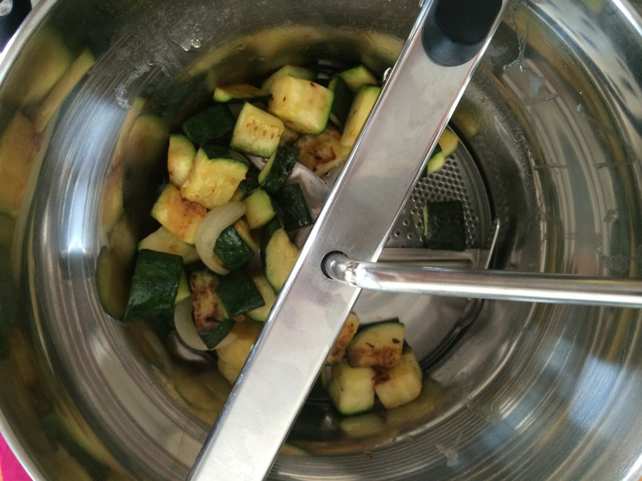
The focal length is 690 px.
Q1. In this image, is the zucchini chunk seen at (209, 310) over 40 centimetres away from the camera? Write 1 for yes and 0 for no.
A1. 0

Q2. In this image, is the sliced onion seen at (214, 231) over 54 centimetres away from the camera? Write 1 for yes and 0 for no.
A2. 0

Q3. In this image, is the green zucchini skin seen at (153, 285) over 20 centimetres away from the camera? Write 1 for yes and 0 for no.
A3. 1

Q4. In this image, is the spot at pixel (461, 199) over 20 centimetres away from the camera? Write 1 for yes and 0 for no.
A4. 1

